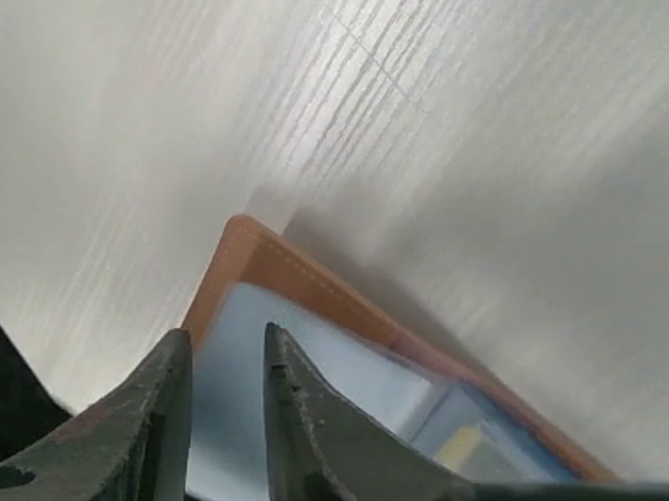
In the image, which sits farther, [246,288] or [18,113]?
[18,113]

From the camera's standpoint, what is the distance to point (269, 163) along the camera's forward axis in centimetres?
21.2

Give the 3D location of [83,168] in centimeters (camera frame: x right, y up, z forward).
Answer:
(-9.8, 3.2, 26.0)

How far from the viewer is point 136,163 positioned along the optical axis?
24.3 cm

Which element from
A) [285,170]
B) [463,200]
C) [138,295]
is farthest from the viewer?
[138,295]

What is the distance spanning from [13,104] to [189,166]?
0.341 feet

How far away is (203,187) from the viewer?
0.228 m

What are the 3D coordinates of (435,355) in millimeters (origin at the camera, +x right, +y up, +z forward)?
(26, -27, 184)

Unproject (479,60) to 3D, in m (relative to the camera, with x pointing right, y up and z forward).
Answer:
(0.035, 0.046, 0.173)

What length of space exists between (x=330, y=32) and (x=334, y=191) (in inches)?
1.74

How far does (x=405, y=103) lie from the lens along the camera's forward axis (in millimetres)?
185

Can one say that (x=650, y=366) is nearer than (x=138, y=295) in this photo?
Yes

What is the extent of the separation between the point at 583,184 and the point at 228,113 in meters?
0.107

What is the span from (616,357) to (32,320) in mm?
240

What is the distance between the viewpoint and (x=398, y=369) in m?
0.185

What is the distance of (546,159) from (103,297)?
177 mm

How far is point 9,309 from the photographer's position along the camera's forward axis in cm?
30.8

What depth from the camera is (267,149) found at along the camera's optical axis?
0.212 m

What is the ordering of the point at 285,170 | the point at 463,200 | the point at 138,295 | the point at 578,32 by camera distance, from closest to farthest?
the point at 578,32 → the point at 463,200 → the point at 285,170 → the point at 138,295

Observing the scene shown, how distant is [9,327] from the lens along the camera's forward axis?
0.311 m

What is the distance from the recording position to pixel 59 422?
6.41 inches

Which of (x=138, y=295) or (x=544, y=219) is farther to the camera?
(x=138, y=295)

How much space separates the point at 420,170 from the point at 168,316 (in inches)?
4.49
